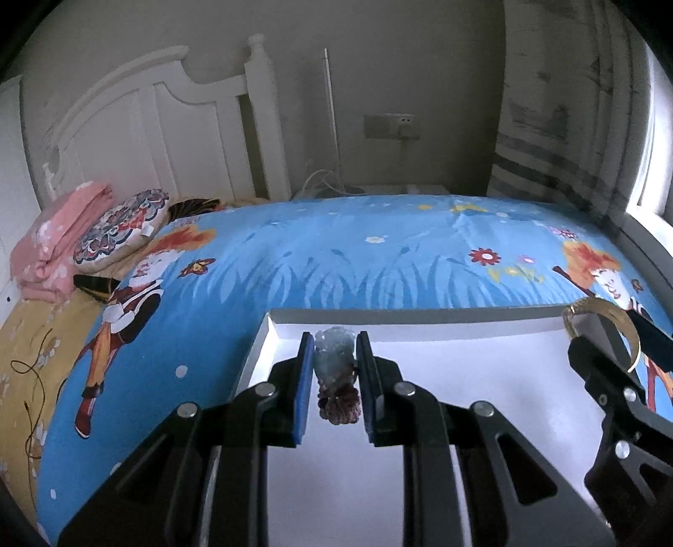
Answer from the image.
Query: So how far away from us is the white tray located at (x=463, y=337) in this picture, in centimetres?
Result: 17.2
Query: Which is further off, the pendant located at (x=337, y=375) or the blue cartoon bedspread located at (x=358, y=261)?
Result: blue cartoon bedspread
Query: what depth is the spot at (x=414, y=277) at
Give it in centimetres.
Result: 24.2
Query: So how far away from us is the spot at (x=143, y=140) in this picture, in centimetres?
Result: 68.0
